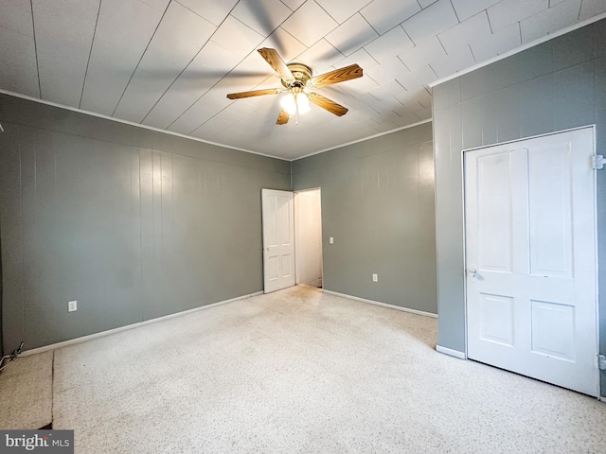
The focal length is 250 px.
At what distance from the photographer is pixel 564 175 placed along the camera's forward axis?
1.93m

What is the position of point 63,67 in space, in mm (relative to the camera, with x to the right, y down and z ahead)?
(-2090, -1395, 2186)

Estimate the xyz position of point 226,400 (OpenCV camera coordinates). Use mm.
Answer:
(-586, 1337, 1923)

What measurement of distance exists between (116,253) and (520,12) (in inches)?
179

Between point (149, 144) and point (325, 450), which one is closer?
point (325, 450)

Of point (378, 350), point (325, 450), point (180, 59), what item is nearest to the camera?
point (325, 450)

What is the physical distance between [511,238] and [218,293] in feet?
13.1

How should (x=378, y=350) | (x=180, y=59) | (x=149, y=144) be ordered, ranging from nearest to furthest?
(x=180, y=59), (x=378, y=350), (x=149, y=144)

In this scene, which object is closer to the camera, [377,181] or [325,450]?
[325,450]

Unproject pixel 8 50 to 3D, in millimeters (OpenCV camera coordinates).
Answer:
(-2307, -1381, 1955)

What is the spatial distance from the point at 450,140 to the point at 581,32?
1.04 m

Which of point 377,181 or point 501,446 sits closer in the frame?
point 501,446

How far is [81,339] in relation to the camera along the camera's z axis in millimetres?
2973

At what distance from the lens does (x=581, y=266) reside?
1876 mm

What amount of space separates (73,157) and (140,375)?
2602 mm

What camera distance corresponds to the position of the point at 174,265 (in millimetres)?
3748

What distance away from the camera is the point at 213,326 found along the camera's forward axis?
3355mm

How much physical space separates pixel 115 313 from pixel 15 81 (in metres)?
2.65

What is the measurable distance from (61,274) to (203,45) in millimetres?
2935

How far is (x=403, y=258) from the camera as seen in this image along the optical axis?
3.79m

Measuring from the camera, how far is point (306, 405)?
1.85 metres

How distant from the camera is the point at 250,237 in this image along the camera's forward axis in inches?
186

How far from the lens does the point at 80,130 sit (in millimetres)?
3002
